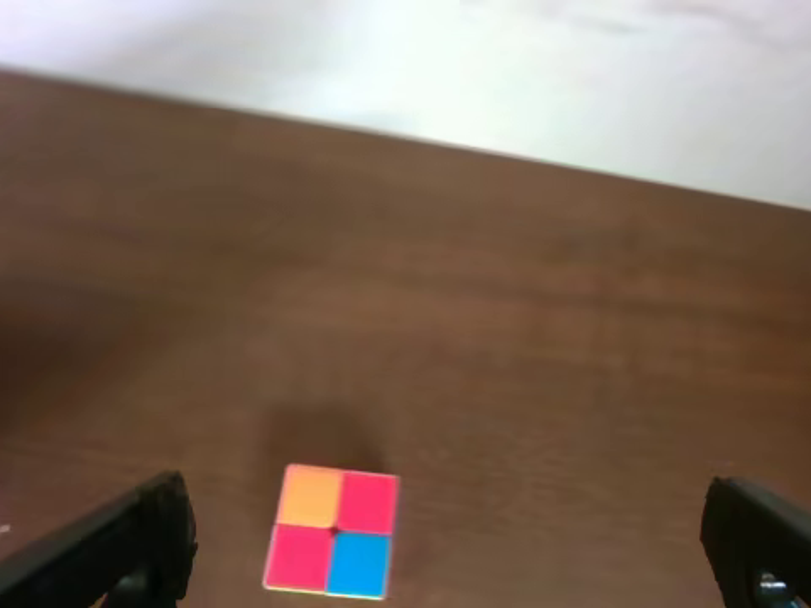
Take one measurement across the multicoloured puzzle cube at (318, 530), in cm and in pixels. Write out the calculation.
Physical size ≈ 4.8 cm
Edges: (275, 525), (391, 539)
Apparent size = √((391 - 275)² + (539 - 525)²) = 117 px
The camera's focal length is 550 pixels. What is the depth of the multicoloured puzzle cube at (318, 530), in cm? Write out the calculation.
Depth = focal length · physical size / apparent size = 550 · 4.8 / 117 = 22.6 cm
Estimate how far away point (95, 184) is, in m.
0.338
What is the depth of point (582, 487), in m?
0.299
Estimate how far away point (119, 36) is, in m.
0.338
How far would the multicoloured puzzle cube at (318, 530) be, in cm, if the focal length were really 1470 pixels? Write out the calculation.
Depth = focal length · physical size / apparent size = 1470 · 4.8 / 117 = 60.3 cm
